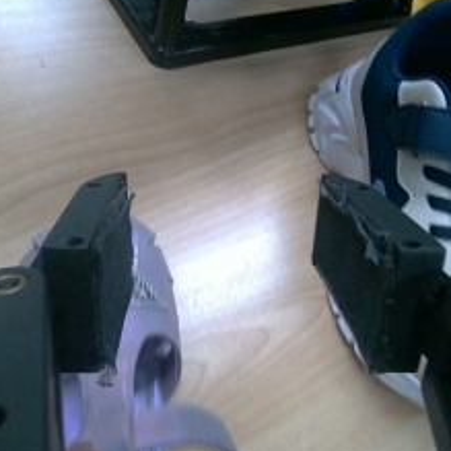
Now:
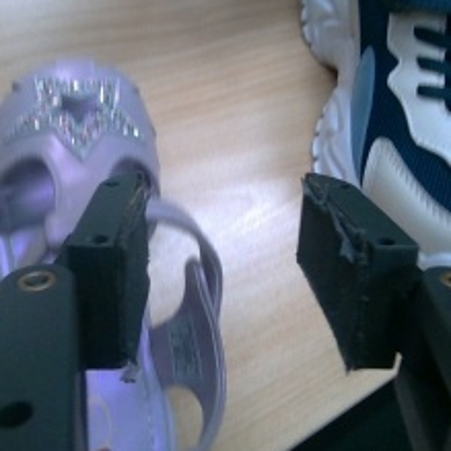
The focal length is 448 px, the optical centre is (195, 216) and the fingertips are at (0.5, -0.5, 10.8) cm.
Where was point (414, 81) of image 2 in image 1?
[426, 220]
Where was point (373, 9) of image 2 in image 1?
[381, 142]
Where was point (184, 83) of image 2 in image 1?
[197, 206]
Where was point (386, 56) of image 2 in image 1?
[396, 190]
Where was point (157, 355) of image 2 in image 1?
out of view
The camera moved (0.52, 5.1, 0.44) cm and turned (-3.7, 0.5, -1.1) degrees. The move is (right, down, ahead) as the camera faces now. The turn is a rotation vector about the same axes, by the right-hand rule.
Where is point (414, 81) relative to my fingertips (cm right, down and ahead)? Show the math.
Same point in image 1: (426, 220)
Lens distortion: small
Without the rotation = (426, 220) rotated by (3.7, -0.5, 1.1) degrees = (422, 195)
Disparity in y = 195 - 81 = 114 px
Pixels from centre = 195 - 216 = -21 px
Depth = (focal length × move down - pixels from centre × move ahead) / disparity = (448 × 5.1 - (-21) × 0.44) / 114 = (2284.8 - (-9.24)) / 114 = 2294.04 / 114 = 20.1 cm
Right of the camera = (x - centre x) × depth / focal length = (414 - 195) × 20.1 / 448 = 9.8 cm
Down from the camera = (y - centre y) × depth / focal length = (81 - 216) × 20.1 / 448 = -6.1 cm
From the fingertips = (right, down, depth) - fingertips = (9.8, -6.1, 20.1) - (0.5, -0.5, 10.8) = (9.3, -5.6, 9.3) cm
Between the fingers? no
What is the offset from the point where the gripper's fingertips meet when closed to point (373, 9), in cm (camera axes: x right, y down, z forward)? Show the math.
Same point in image 1: (381, 142)
Lens distortion: small
Without the rotation = (381, 142) rotated by (3.7, -0.5, 1.1) degrees = (380, 116)
Disparity in y = 116 - 9 = 107 px
Pixels from centre = 116 - 216 = -100 px
Depth = (focal length × move down - pixels from centre × move ahead) / disparity = (448 × 5.1 - (-100) × 0.44) / 107 = (2284.8 - (-44)) / 107 = 2328.8 / 107 = 21.8 cm
Right of the camera = (x - centre x) × depth / focal length = (373 - 195) × 21.8 / 448 = 8.7 cm
Down from the camera = (y - centre y) × depth / focal length = (9 - 216) × 21.8 / 448 = -10.1 cm
From the fingertips = (right, down, depth) - fingertips = (8.7, -10.1, 21.8) - (0.5, -0.5, 10.8) = (8.2, -9.6, 11.0) cm
Between the fingers? no
